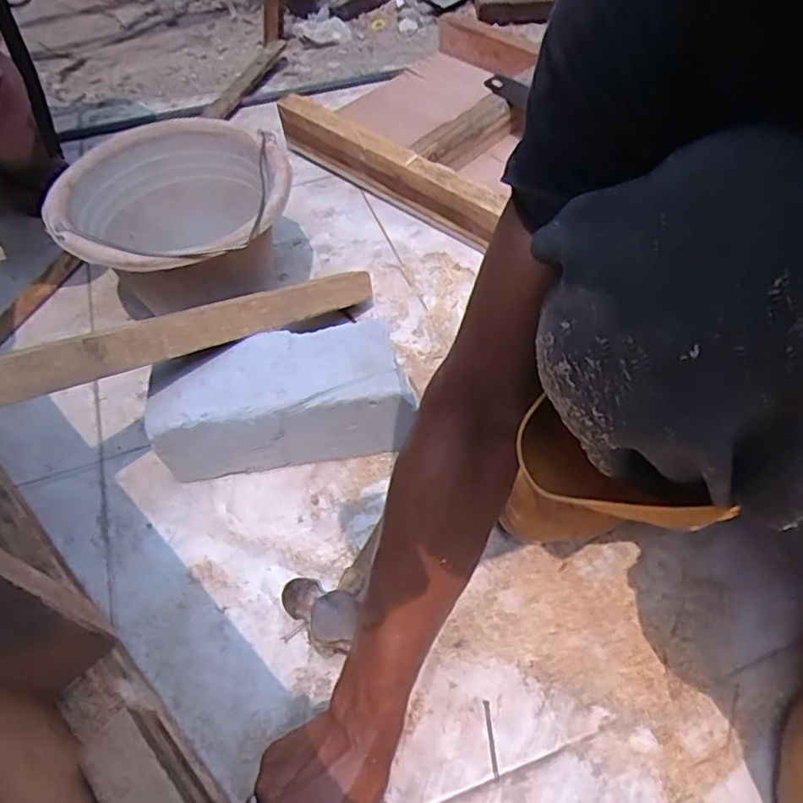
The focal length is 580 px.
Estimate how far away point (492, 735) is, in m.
0.450
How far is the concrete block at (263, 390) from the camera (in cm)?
58.6
